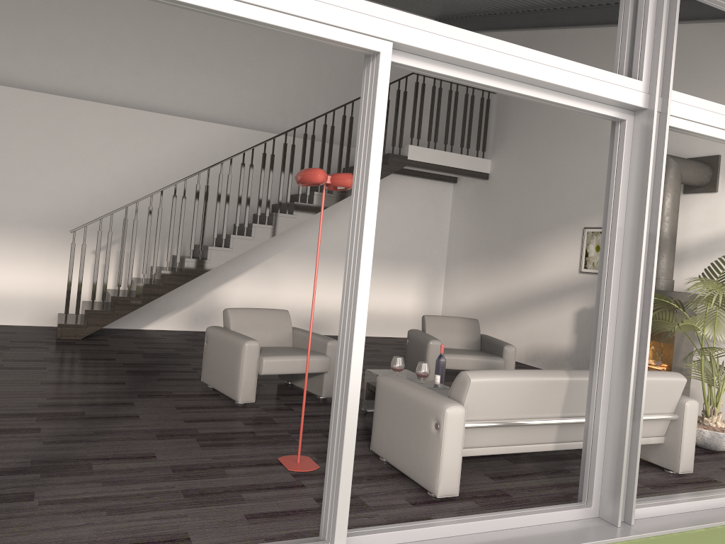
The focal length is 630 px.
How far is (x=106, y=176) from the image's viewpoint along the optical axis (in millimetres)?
8432

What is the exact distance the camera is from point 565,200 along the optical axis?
8.39 m

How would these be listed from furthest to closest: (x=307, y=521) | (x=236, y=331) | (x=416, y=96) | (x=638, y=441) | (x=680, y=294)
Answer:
(x=416, y=96)
(x=680, y=294)
(x=236, y=331)
(x=638, y=441)
(x=307, y=521)

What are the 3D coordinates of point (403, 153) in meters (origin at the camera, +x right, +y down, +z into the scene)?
(0.61, -1.42, 9.42)

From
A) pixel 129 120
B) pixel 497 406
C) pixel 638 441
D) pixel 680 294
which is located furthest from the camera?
pixel 129 120

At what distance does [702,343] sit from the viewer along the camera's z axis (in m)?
5.12

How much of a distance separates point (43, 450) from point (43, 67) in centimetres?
703

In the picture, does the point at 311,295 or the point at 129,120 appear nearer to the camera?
the point at 129,120

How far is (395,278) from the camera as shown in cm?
1040

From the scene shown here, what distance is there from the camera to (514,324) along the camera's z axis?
29.8 ft

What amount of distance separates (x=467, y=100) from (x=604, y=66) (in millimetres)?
2282

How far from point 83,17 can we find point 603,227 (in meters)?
8.46

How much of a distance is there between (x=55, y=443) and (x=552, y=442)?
9.99ft

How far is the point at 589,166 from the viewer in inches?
317

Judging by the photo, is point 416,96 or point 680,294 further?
point 416,96

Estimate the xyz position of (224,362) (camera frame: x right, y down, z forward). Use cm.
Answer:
(-117, 97, 529)

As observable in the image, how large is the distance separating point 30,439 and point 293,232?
6.03 m

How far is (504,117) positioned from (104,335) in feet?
21.4

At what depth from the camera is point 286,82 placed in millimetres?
10520

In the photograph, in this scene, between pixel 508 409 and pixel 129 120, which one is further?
pixel 129 120

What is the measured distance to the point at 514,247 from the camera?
9.23 metres

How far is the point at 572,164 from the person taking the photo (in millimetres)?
8329

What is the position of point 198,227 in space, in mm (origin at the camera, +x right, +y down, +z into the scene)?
(-2345, -296, 8975)
